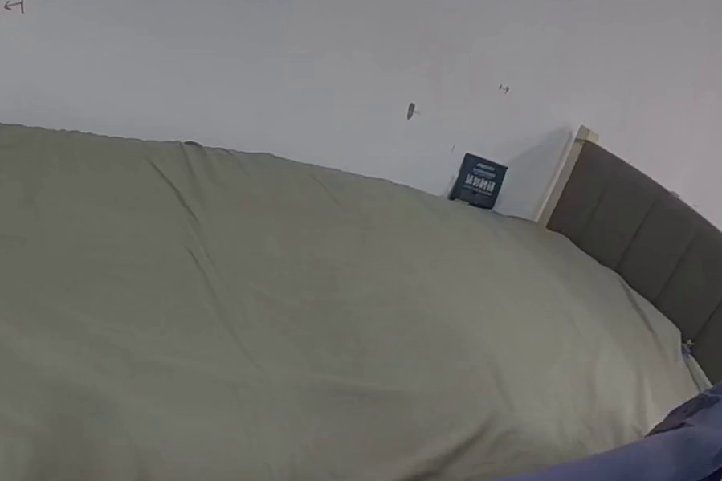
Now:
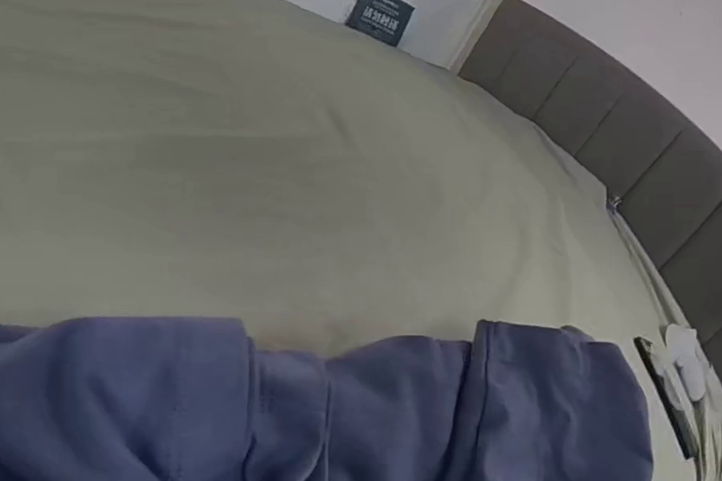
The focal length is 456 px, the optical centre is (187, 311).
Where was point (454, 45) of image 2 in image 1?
[541, 196]
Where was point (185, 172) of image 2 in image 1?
out of view
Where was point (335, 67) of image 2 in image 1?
[478, 300]
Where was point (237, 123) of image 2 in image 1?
[452, 426]
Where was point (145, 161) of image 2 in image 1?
out of view
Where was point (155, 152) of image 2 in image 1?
[424, 478]
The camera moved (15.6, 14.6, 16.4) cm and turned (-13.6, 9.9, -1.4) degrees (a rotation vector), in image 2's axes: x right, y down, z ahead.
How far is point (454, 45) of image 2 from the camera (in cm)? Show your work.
In image 1: (541, 196)
Lens distortion: too large to triangulate
Depth by eye ≈ 103.7 cm
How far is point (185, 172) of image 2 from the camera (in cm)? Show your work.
In image 1: out of view, so can't triangulate
Depth by eye ≈ 23.4 cm
